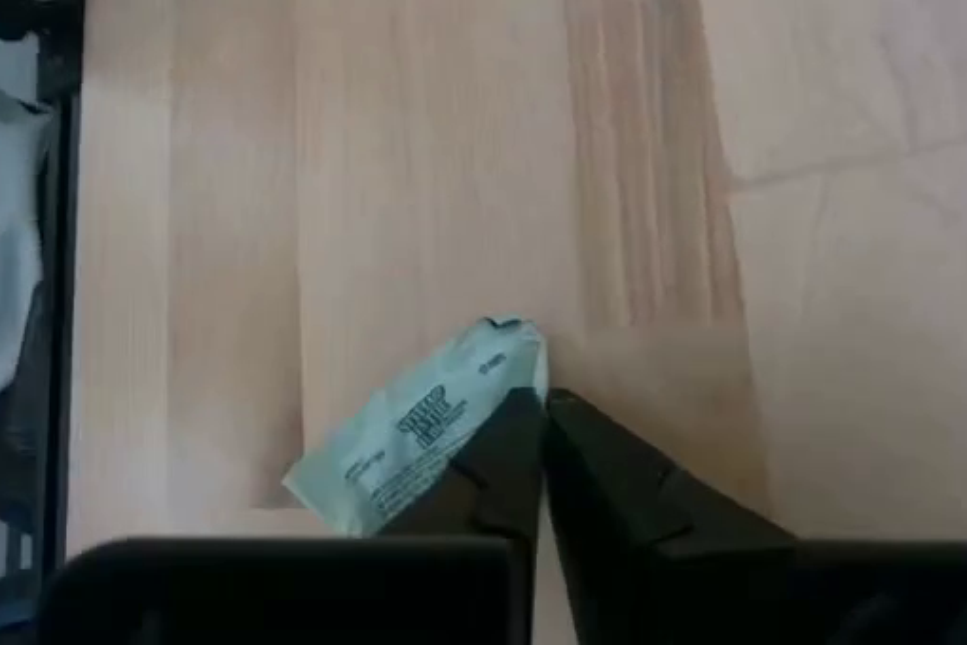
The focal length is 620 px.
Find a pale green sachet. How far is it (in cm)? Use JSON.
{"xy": [364, 475], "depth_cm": 12.1}
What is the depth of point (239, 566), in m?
0.04
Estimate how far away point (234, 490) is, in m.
0.15
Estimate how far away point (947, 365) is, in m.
0.09
